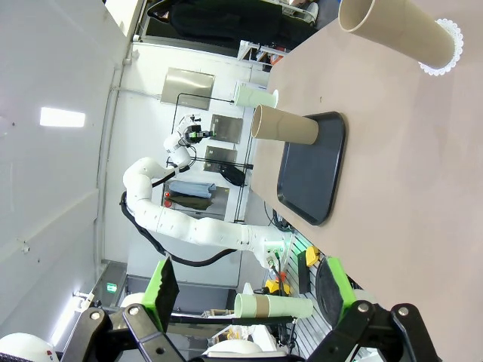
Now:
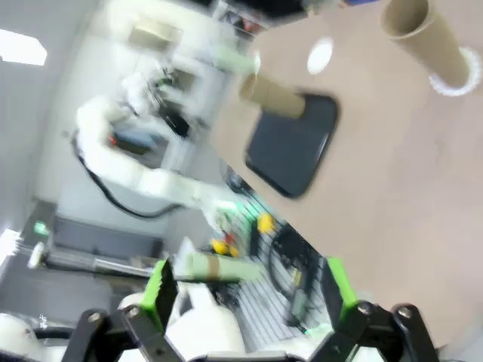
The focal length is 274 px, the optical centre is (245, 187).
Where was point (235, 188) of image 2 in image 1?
[282, 227]
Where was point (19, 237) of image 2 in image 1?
[89, 297]
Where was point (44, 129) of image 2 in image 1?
[103, 194]
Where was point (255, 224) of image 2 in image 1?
[304, 259]
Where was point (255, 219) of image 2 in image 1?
[304, 255]
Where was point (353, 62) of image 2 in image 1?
[350, 73]
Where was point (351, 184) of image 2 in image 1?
[367, 198]
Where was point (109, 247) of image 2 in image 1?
[182, 300]
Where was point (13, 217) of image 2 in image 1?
[82, 280]
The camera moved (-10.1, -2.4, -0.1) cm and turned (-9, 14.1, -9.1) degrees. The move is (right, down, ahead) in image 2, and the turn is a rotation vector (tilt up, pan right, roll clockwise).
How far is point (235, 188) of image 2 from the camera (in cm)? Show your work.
Match in image 1: (282, 227)
Lens distortion: small
Without the rotation = (282, 227) rotated by (9, -14.1, 9.1) degrees = (211, 184)
Disparity in x = 211 - 235 = -24 px
Pixels from centre = 211 - 245 = -34 px
Depth = (focal length × move right - pixels from centre × move ahead) / disparity = (274 × (-10.1) - (-34) × (-0.1)) / (-24) = (-2767.4 - 3.4) / (-24) = -2770.8 / (-24) = 115.5 cm
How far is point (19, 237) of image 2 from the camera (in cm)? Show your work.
Match in image 1: (89, 297)
Lens distortion: too large to triangulate
Depth ≈ 308.8 cm
